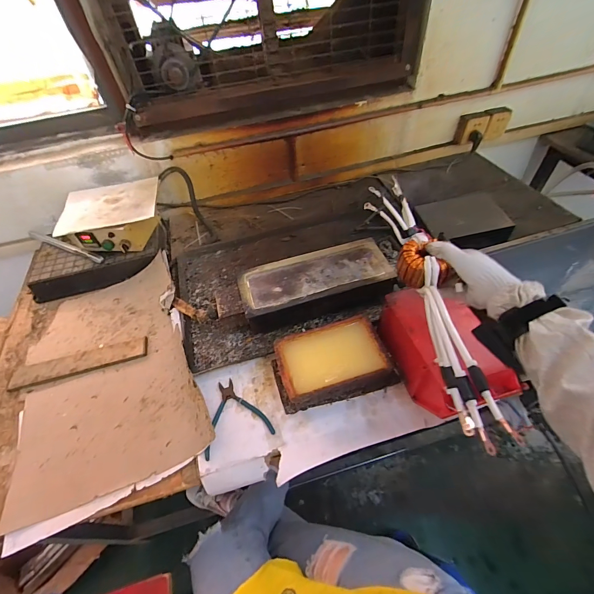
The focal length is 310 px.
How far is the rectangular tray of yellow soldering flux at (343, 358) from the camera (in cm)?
62.7
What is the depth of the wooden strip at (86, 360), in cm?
72.3
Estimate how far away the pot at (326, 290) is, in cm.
73.9
